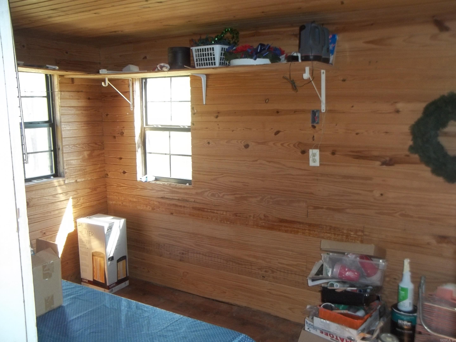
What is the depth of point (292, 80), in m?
2.486
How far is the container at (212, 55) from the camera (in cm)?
294.6
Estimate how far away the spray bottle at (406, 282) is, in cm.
202.3
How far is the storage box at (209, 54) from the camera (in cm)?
294.6
